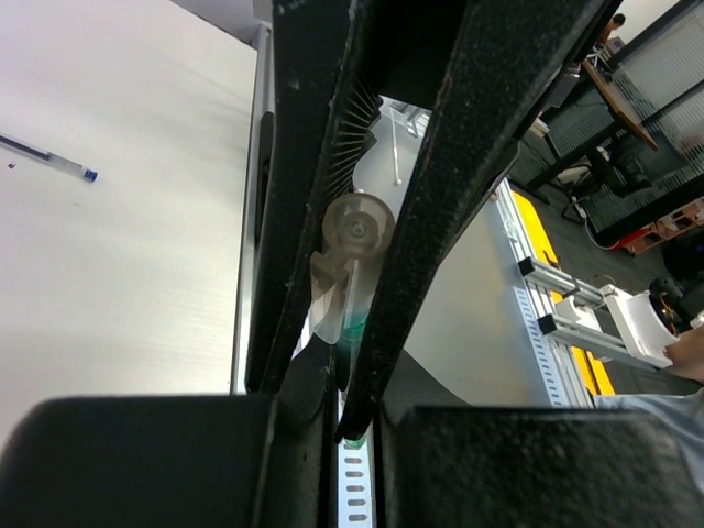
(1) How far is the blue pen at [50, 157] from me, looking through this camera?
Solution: approx. 34.7 cm
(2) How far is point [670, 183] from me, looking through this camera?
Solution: approx. 383.1 cm
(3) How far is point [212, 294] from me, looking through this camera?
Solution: approx. 37.8 cm
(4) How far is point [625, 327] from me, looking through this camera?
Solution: approx. 83.3 cm
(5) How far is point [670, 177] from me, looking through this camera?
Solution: approx. 382.7 cm
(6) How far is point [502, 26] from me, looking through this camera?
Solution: approx. 4.8 cm
